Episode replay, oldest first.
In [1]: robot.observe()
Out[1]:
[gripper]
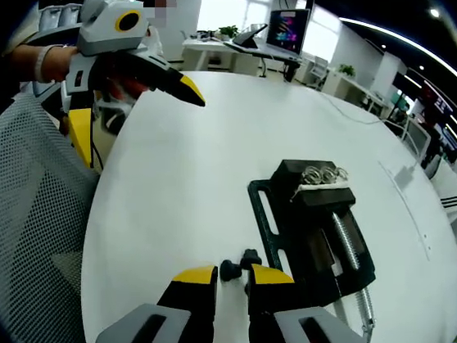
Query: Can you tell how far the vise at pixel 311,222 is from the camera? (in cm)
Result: Around 14.8cm.
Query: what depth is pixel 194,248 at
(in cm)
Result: Around 14.1cm.
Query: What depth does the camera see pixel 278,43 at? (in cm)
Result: Around 66.7cm.
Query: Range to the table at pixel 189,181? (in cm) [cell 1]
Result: Around 19.3cm.
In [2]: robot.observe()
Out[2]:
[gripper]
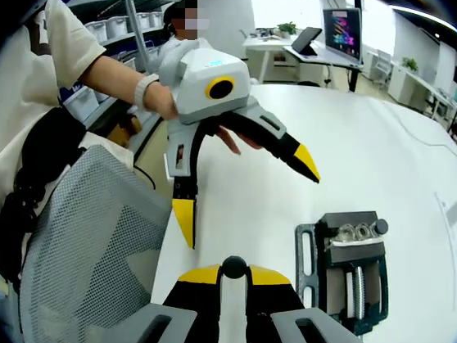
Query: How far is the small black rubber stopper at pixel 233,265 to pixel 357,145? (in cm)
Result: Around 36.0cm.
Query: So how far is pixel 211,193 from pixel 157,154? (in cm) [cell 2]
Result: Around 153.3cm.
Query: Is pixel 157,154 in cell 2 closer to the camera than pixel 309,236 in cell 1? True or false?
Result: False.
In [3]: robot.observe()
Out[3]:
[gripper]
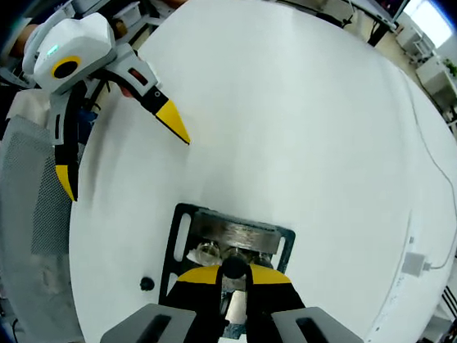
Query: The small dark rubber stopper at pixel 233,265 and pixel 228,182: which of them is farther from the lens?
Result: Pixel 228,182.
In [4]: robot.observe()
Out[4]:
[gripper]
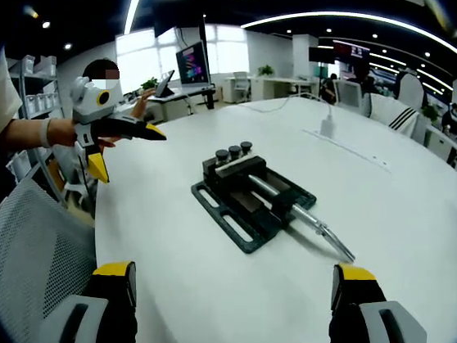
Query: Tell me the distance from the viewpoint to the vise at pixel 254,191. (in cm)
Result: Around 24.1cm.
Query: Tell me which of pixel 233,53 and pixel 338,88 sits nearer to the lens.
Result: Pixel 338,88.
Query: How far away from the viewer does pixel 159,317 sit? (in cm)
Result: Around 11.4cm.
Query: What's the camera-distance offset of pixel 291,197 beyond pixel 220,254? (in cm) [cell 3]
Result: Around 5.7cm.
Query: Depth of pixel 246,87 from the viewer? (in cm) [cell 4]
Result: Around 383.8cm.
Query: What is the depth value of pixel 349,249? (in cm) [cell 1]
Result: Around 11.8cm.
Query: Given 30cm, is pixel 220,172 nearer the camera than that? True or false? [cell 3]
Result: True.
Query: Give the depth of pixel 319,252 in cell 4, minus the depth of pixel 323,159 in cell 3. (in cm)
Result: -3.1cm.
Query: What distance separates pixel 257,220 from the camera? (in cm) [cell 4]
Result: Around 19.1cm.
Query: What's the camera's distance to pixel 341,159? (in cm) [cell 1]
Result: Around 28.6cm.
